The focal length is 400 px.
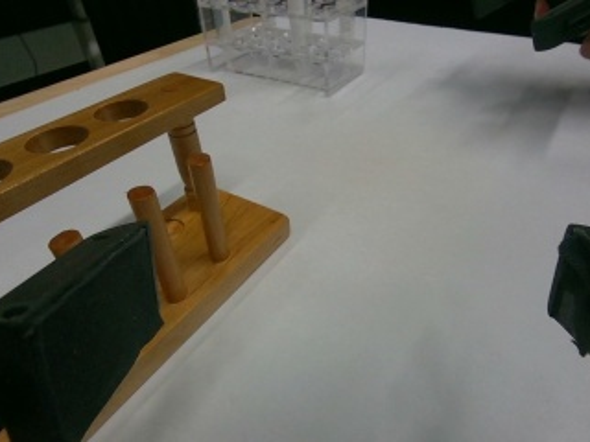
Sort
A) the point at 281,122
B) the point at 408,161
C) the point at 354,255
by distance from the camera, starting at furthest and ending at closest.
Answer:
the point at 281,122 > the point at 408,161 > the point at 354,255

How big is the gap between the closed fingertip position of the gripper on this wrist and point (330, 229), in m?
0.126

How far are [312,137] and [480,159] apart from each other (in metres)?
0.131

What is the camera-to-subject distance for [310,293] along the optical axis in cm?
20.2

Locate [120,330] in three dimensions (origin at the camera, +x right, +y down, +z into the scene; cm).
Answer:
(-3.2, 2.0, 7.5)

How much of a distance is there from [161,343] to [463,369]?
12.8cm

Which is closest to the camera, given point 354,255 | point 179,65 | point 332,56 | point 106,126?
point 106,126

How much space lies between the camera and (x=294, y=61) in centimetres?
41.5

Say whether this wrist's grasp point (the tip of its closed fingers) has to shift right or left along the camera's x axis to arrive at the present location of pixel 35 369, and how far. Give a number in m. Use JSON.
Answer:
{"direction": "left", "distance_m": 0.051}

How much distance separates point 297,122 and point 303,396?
0.245 m

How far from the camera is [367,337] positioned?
0.590 ft

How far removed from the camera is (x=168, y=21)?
92.64 inches

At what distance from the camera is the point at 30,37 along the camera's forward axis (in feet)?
5.004

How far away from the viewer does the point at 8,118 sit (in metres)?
0.382

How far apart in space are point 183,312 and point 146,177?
146mm

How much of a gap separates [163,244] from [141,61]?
1.560ft

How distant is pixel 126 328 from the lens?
76 millimetres

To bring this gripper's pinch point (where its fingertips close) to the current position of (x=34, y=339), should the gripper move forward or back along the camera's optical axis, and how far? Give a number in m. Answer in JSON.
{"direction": "back", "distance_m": 0.058}

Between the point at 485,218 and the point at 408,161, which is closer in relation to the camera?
the point at 485,218

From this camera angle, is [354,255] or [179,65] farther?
[179,65]

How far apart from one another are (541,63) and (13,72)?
5.759 feet

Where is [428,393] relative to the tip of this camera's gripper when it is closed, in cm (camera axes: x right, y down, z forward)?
(3.8, 6.2, 4.5)

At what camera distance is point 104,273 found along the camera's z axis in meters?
0.069

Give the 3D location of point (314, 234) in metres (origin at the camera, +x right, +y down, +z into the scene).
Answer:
(0.012, 0.008, 0.236)

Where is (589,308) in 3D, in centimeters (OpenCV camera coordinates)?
(5.6, 1.7, 7.2)

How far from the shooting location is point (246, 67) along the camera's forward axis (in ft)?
1.458

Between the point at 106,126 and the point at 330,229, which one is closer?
the point at 106,126
